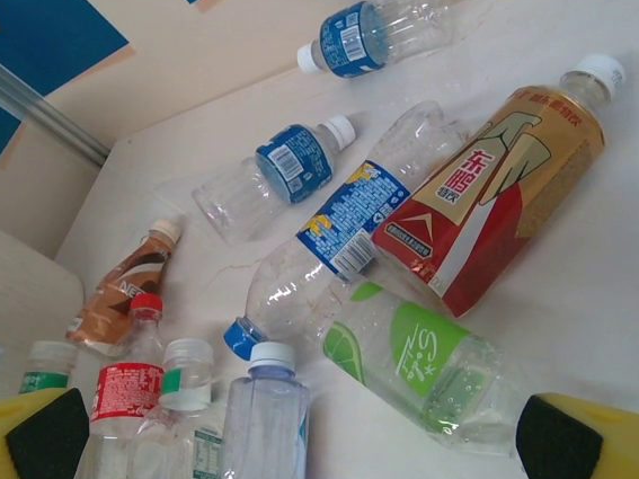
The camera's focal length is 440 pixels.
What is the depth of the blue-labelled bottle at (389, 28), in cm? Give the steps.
Real size ≈ 15.7 cm
Opposite edges: (298, 60), (447, 8)
Apparent size = sqrt((447 - 298)^2 + (60 - 8)^2) = 158 px
Distance from the camera = focal length * real size / apparent size = 440 * 15.7 / 158 = 43.7 cm
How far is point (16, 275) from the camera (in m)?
0.50
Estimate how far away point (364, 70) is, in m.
0.46
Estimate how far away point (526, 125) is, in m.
0.25
